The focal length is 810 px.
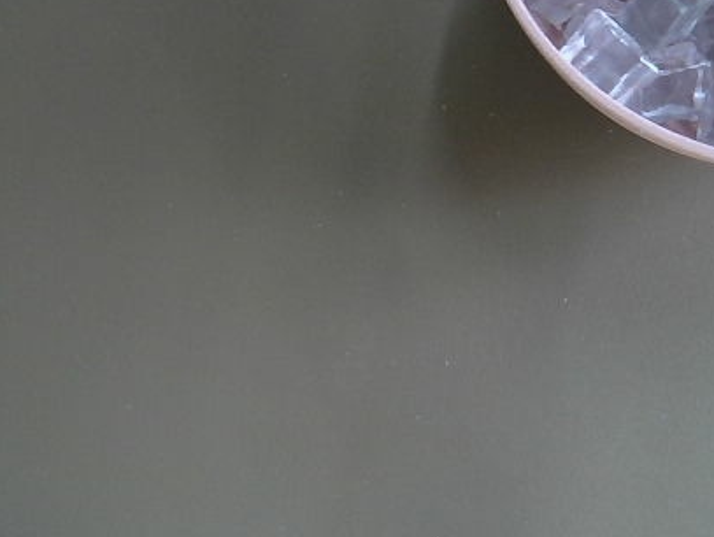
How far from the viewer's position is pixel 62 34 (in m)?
0.372

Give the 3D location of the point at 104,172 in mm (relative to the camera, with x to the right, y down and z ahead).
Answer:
(-113, -43, 366)

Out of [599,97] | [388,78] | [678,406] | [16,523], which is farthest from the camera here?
[16,523]

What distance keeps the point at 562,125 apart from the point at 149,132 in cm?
18.0

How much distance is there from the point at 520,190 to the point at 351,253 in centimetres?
7.5

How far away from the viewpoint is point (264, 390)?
1.144ft

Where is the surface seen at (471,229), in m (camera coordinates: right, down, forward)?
(0.047, -0.016, 0.334)

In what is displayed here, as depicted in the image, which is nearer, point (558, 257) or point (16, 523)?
point (558, 257)

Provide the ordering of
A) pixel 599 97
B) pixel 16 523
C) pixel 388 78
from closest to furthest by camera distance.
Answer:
pixel 599 97
pixel 388 78
pixel 16 523

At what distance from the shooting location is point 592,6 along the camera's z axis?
272 mm

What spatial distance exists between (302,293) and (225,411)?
6.0cm

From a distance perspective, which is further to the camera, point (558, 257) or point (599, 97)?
point (558, 257)

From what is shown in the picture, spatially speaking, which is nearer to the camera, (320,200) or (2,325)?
(320,200)

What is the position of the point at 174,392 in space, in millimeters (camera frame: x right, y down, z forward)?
(-78, 53, 356)

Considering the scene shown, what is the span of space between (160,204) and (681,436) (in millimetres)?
237

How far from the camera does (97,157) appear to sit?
0.367 meters

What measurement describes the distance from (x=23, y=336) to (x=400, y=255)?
174 mm

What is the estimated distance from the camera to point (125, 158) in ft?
1.195

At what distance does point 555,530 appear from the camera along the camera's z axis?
0.324 m

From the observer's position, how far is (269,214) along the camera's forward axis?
0.351 meters

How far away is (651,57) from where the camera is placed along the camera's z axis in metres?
0.264

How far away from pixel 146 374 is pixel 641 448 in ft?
0.683

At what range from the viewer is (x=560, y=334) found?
32.6 cm
